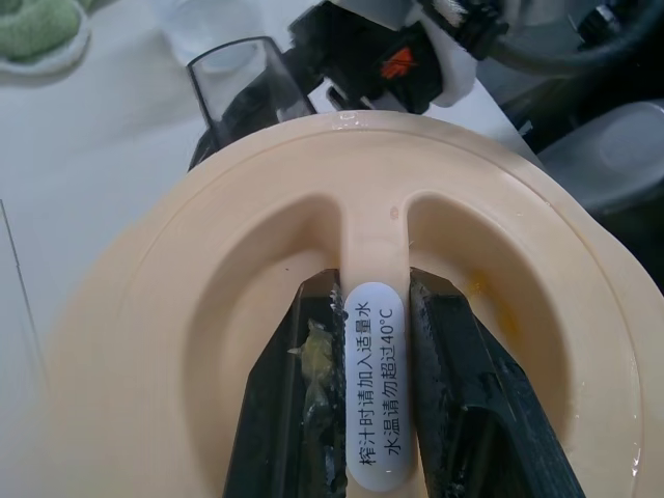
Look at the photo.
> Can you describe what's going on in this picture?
Two dark gripper fingers are on either side of a raised bar on a round, cream-coloured plastic piece, which has a white label with Chinese text about adding water when juicing. One finger has a yellowish smear on it, and there is an orange-yellow smudge in the recess on the right. Behind it are a white surface, a clear container, a green cloth-like item and some dark equipment.
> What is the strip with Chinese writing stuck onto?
The raised bar of the cream plastic piece.
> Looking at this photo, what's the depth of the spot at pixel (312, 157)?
11.2 cm
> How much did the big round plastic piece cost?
The photo can't tell me that.
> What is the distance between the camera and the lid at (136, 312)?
9.6 cm
